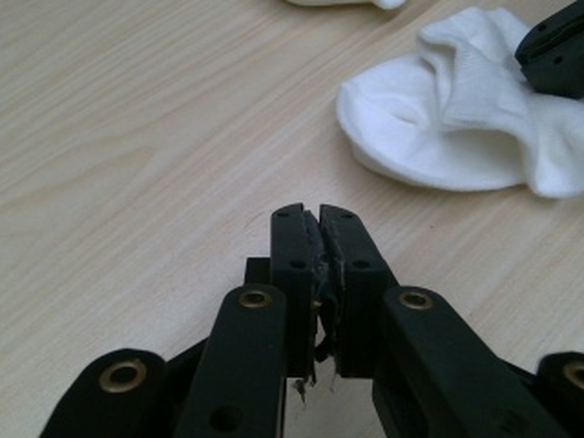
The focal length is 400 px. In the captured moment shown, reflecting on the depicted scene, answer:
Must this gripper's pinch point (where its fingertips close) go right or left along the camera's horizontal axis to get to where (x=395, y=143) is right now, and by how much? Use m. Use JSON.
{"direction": "right", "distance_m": 0.033}

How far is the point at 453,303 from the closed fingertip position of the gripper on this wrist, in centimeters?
4.9

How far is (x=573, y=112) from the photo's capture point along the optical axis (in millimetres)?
144

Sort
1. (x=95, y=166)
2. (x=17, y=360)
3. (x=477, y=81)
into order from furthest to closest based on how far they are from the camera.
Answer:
(x=95, y=166) > (x=477, y=81) > (x=17, y=360)

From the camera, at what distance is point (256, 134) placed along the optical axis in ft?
0.552

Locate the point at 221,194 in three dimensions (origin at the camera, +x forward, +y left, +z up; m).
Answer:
(0.153, 0.027, 0.010)

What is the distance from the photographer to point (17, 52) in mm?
217

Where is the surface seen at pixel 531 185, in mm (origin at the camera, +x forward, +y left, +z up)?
(140, -83, 12)

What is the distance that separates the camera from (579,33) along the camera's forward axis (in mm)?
142

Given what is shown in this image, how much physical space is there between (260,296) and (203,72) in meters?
0.156

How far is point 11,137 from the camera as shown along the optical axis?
0.590ft

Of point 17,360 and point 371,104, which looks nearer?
point 17,360

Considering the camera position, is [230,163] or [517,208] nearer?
[517,208]

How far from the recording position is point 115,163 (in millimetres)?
166

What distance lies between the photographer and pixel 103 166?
0.542ft

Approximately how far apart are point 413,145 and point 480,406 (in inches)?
4.58

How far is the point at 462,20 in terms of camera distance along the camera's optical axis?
0.169 m

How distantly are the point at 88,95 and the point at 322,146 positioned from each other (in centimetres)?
12.0

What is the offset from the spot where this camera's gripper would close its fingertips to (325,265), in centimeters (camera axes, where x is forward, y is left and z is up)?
(-2.7, -0.2, -0.3)

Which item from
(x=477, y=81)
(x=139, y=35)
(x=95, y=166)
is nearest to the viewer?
(x=477, y=81)

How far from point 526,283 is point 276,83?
0.130 metres

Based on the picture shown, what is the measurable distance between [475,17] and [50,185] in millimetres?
193

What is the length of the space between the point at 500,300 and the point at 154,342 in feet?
0.359

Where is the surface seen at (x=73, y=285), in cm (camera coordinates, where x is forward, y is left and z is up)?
(13.7, 7.7, -2.4)

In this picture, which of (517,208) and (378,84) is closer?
(517,208)

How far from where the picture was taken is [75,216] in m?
0.153

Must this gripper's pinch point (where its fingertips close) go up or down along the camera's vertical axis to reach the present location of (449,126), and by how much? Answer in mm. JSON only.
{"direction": "up", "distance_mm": 40}
